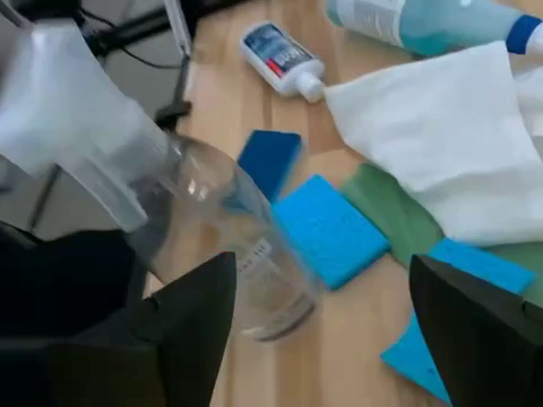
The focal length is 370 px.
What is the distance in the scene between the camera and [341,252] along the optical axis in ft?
1.004

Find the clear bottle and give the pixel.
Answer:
[210,244]

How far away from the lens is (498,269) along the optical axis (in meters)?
0.252

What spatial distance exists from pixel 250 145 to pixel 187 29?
13.19 inches

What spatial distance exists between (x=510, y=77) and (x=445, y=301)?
0.305m

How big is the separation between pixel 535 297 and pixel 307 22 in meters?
0.478

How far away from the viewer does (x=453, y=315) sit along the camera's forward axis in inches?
3.17

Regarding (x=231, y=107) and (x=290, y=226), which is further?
(x=231, y=107)

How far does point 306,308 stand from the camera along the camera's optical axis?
272mm

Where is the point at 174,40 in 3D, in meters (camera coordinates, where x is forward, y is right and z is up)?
(0.695, -0.180, 0.305)

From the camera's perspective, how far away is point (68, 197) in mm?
1961

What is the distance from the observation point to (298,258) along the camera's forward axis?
0.259 m

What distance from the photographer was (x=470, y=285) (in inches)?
3.17

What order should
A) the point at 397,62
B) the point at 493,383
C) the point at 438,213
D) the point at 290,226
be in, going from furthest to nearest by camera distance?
the point at 397,62
the point at 290,226
the point at 438,213
the point at 493,383

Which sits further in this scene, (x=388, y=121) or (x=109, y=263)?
(x=109, y=263)

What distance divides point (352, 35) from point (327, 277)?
0.356m

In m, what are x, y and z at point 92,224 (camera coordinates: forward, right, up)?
(1.771, -0.844, -0.099)

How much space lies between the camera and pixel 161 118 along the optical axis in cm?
53.4
